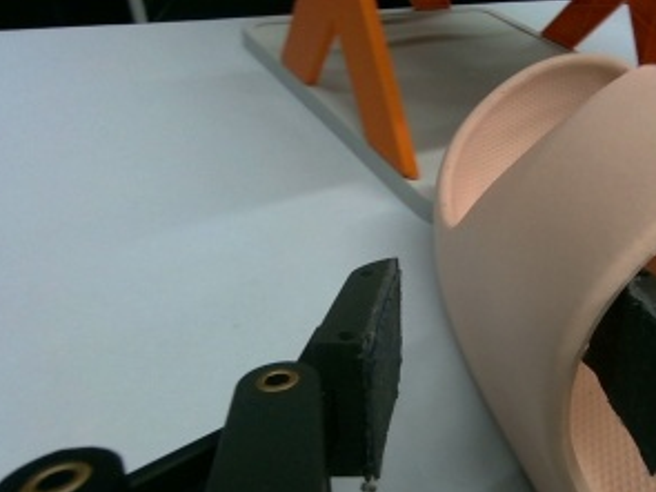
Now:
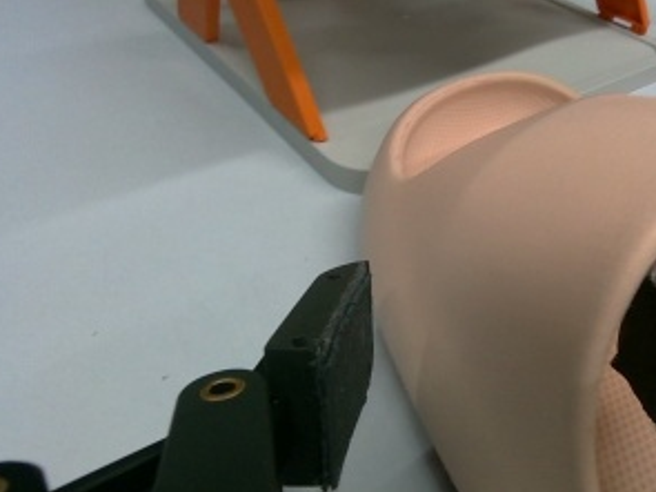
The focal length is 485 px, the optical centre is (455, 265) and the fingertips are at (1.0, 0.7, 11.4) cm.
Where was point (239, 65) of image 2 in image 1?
[336, 107]
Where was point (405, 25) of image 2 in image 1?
[474, 80]
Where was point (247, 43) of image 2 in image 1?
[354, 87]
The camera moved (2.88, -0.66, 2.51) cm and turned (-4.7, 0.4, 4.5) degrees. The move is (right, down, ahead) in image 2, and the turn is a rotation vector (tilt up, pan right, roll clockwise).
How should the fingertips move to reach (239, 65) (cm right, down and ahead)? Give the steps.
In image 1: (336, 107)
Lens distortion: small
Without the rotation = (336, 107) rotated by (4.7, -0.4, -4.5) degrees = (315, 72)
Disparity in x = 315 - 239 = 76 px
Pixels from centre = 315 - 455 = -140 px
Depth = (focal length * move right - pixels from centre * move ahead) / disparity = (485 * 2.88 - (-140) * 2.51) / 76 = (1396.8 - (-351.4)) / 76 = 1748.2 / 76 = 23.0 cm
Right of the camera ~ -10.4 cm
Down from the camera ~ -9.6 cm
From the fingertips = (right, down, depth) - fingertips = (-10.4, -9.6, 23.0) - (1.0, 0.7, 11.4) = (-11.4, -10.3, 11.6) cm
Between the fingers? no
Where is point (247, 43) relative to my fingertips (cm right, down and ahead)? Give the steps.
In image 1: (354, 87)
Lens distortion: small
Without the rotation = (354, 87) rotated by (4.7, -0.4, -4.5) degrees = (331, 49)
Disparity in x = 331 - 247 = 84 px
Pixels from centre = 331 - 455 = -124 px
Depth = (focal length * move right - pixels from centre * move ahead) / disparity = (485 * 2.88 - (-124) * 2.51) / 84 = (1396.8 - (-311.24)) / 84 = 1708.04 / 84 = 20.3 cm
Right of the camera = (x - centre x) * depth / focal length = (247 - 455) * 20.3 / 485 = -8.7 cm
Down from the camera = (y - centre y) * depth / focal length = (43 - 265) * 20.3 / 485 = -9.3 cm
From the fingertips = (right, down, depth) - fingertips = (-8.7, -9.3, 20.3) - (1.0, 0.7, 11.4) = (-9.7, -10.0, 8.9) cm
Between the fingers? no
